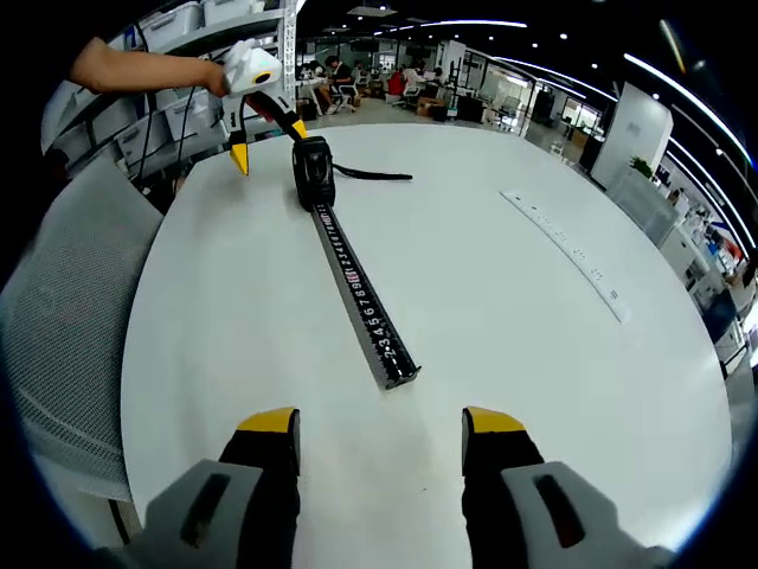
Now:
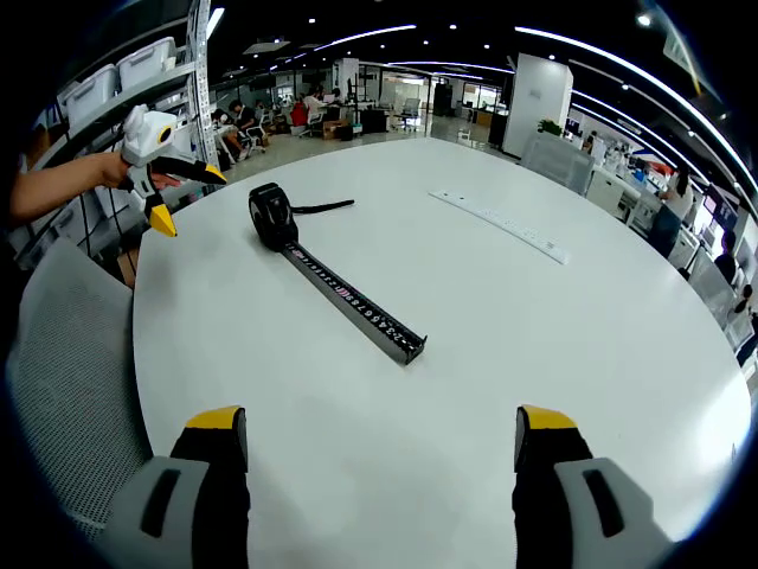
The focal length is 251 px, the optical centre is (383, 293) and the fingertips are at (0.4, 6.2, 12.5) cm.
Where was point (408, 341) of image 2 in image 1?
[399, 364]
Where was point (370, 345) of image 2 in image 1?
[358, 351]
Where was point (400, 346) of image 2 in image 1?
[387, 367]
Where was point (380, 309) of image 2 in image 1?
[383, 312]
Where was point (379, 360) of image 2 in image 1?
[362, 373]
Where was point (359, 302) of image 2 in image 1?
[365, 295]
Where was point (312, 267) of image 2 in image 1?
[333, 237]
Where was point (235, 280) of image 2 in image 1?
[254, 230]
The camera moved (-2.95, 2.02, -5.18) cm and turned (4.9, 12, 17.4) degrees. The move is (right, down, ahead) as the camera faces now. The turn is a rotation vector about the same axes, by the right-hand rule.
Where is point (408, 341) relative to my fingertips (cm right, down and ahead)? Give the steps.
In image 1: (399, 364)
Lens distortion: small
With the camera's turn undone = (399, 364) rotated by (-4.9, -12, -17.4) degrees = (371, 387)
Disparity in y = 387 − 341 = 46 px
Pixels from centre = 387 − 293 = 94 px
Depth = (focal length × move down − pixels from centre × move ahead) ÷ disparity = (251 × 2.02 − 94 × (-5.18)) ÷ 46 = (507.02 − (-486.92)) ÷ 46 = 993.94 ÷ 46 = 21.6 cm
Right of the camera ≈ 2.2 cm
Down from the camera ≈ 4.3 cm
Offset = (right, down, depth) − fingertips = (2.2, 4.3, 21.6) − (0.4, 6.2, 12.5) = (1.8, -1.9, 9.1) cm
Between the fingers? no
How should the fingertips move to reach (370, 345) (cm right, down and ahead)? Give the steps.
In image 1: (358, 351)
Lens distortion: small
With the camera's turn undone = (358, 351) rotated by (-4.9, -12, -17.4) degrees = (326, 390)
Disparity in y = 390 − 345 = 45 px
Pixels from centre = 390 − 293 = 97 px
Depth = (focal length × move down − pixels from centre × move ahead) ÷ disparity = (251 × 2.02 − 97 × (-5.18)) ÷ 45 = (507.02 − (-502.46)) ÷ 45 = 1009.48 ÷ 45 = 22.4 cm
Right of the camera ≈ -1.2 cm
Down from the camera ≈ 4.8 cm
Offset = (right, down, depth) − fingertips = (-1.2, 4.8, 22.4) − (0.4, 6.2, 12.5) = (-1.6, -1.4, 9.9) cm
Between the fingers? no
